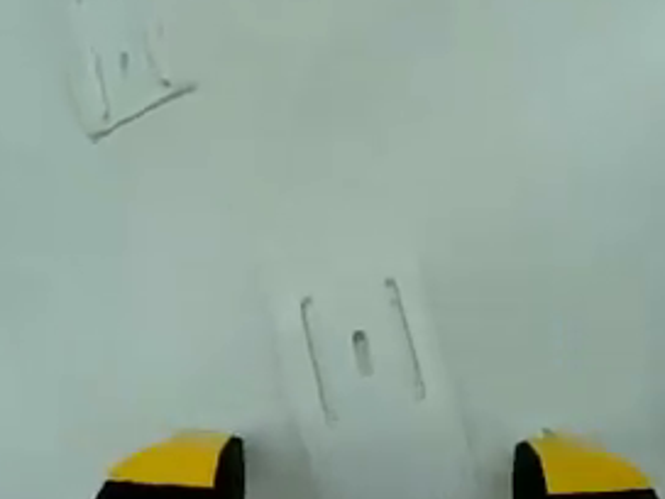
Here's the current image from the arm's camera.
In terms of depth, which comes first from the camera: the point at (421, 37) or the point at (448, 248)?
The point at (448, 248)

I need the depth offset of the point at (199, 199) relative to the point at (529, 421), please. In cm, please.
2.7 centimetres

Could you estimate how far the point at (86, 194) is from the camera? In cm, please.
15.6 centimetres

I'm wondering how far the point at (568, 468) is from the point at (448, 248). In cm, please.
7.0 centimetres

Next, the distance between the point at (199, 199) and the point at (421, 37). In cm, please.
9.1 centimetres

distance camera the point at (568, 468)
In cm, please.
8.9 centimetres

Could you estimate how far the point at (145, 475) is from the camera? In cm, please.
9.0 centimetres

